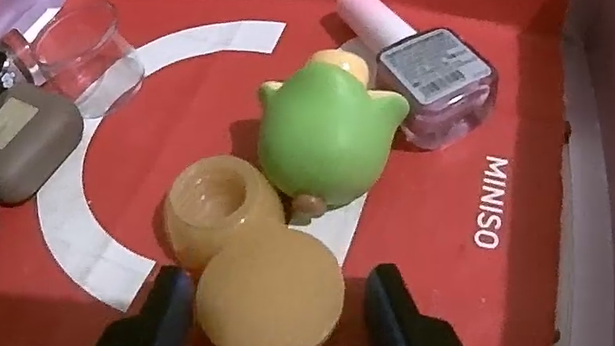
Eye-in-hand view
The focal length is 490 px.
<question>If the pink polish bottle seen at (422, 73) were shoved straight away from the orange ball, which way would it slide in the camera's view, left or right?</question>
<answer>Right</answer>
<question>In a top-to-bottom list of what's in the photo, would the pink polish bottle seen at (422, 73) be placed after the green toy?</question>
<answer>No</answer>
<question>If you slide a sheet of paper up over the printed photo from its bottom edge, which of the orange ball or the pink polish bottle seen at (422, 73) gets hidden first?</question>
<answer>The orange ball</answer>
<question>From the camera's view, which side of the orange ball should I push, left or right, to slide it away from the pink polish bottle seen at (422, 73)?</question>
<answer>Right</answer>
